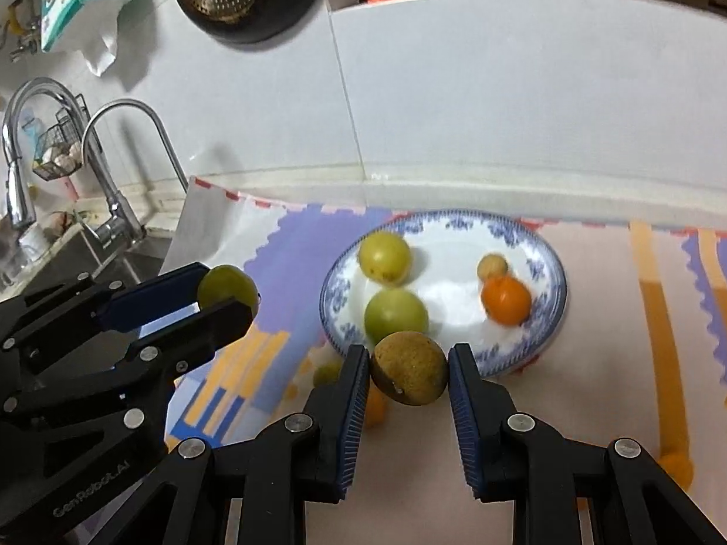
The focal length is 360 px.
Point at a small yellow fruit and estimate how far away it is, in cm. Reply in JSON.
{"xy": [492, 264], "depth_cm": 30.9}
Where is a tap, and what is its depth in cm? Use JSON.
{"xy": [121, 222], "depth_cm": 52.1}
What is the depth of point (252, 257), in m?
0.417
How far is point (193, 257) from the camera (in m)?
0.423
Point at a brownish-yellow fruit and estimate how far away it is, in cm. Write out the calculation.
Pixel: (408, 362)
Endpoints: (409, 331), (409, 405)
Size in pixels = 405 − 331 = 74 px
True size ≈ 2.4 cm
Distance from the camera = focal length × true size / size in pixels = 360 × 2.4 / 74 = 11.7 cm
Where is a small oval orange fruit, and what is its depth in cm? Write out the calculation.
Pixel: (506, 297)
Endpoints: (481, 300), (531, 300)
Size in pixels = 531 − 481 = 50 px
True size ≈ 3.9 cm
Distance from the camera = focal length × true size / size in pixels = 360 × 3.9 / 50 = 28.1 cm
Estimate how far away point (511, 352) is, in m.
0.249
